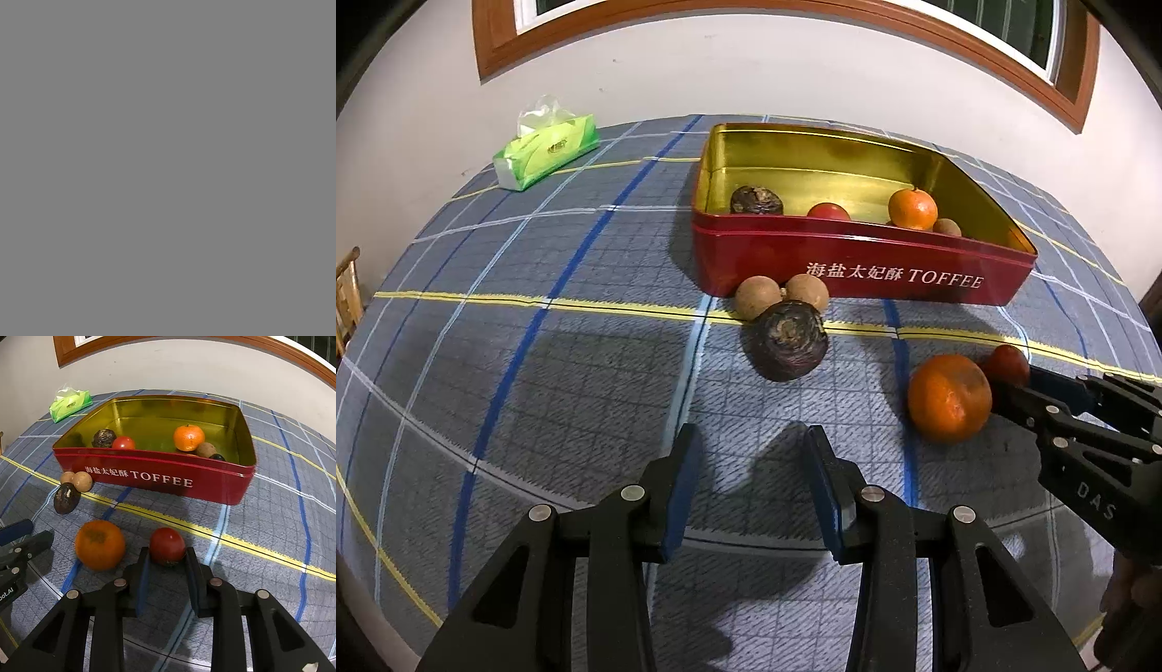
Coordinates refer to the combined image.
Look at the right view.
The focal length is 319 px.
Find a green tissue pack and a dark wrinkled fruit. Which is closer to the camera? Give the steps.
Green tissue pack: pixel (547, 150), depth ≈ 27.5 cm
Dark wrinkled fruit: pixel (788, 341), depth ≈ 13.6 cm
Depths: 13.6 < 27.5
Answer: dark wrinkled fruit
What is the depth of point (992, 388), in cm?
12.8
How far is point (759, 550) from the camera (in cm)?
10.4
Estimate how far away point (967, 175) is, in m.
0.211
